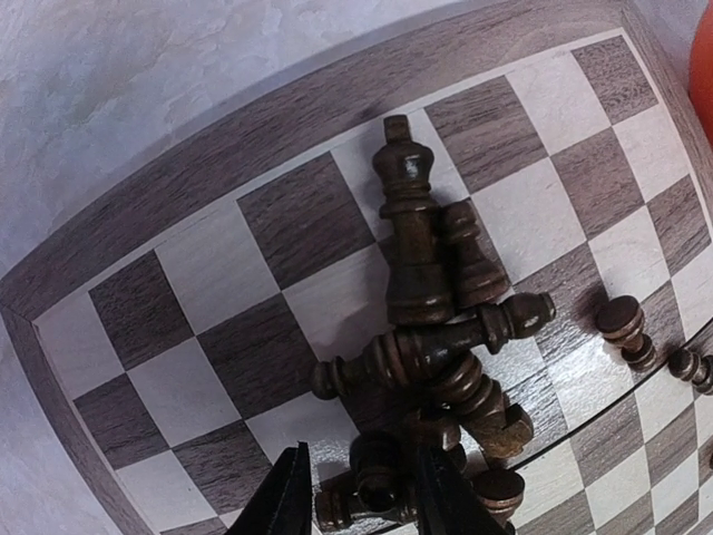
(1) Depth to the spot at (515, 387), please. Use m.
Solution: 0.114 m from the camera.
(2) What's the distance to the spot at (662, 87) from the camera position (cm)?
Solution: That's 11.0 cm.
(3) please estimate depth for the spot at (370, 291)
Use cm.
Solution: I'd say 11.2 cm.
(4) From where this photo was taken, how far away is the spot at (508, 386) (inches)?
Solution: The depth is 4.5 in.
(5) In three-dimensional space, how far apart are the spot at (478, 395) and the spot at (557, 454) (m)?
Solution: Straight line: 0.051 m.
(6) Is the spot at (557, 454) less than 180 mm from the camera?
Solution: yes
